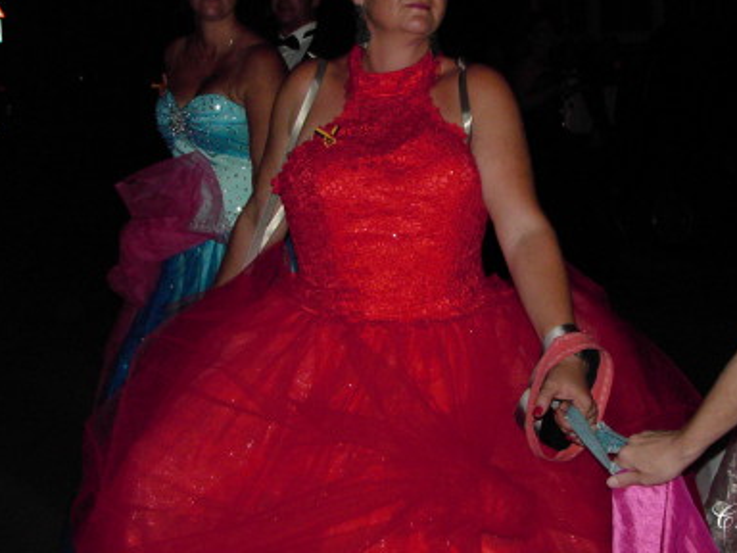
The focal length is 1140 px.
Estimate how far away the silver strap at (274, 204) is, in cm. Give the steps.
Edge pixels: (319, 59), (259, 255)
Real size ≈ 36.2 cm
Size in the image = sqrt((319 - 259)^2 + (255 - 59)^2) = 205 px
Depth = focal length * real size / size in the image = 1140 * 36.2 / 205 = 201.3 cm
